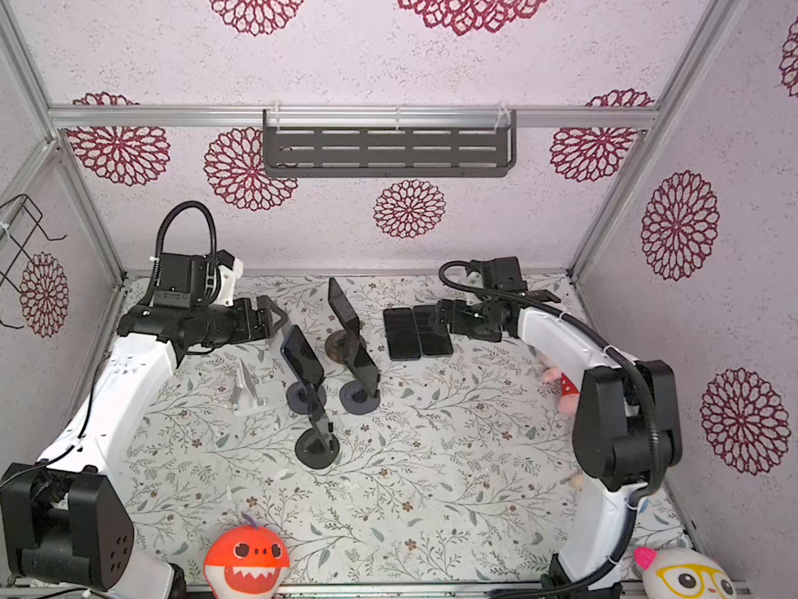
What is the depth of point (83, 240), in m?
1.141
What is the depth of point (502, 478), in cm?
90.4
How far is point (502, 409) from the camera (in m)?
0.997
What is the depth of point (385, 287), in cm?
121.4
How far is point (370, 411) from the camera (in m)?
0.991
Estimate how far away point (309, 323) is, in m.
1.142
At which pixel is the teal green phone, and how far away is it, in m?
(402, 340), 1.100 m
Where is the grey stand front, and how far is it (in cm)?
(315, 448), 90.3 cm
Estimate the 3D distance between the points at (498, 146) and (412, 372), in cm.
48.9
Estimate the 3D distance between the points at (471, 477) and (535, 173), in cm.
67.0
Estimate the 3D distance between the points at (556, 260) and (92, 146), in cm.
113.1
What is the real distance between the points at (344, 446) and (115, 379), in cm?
53.4
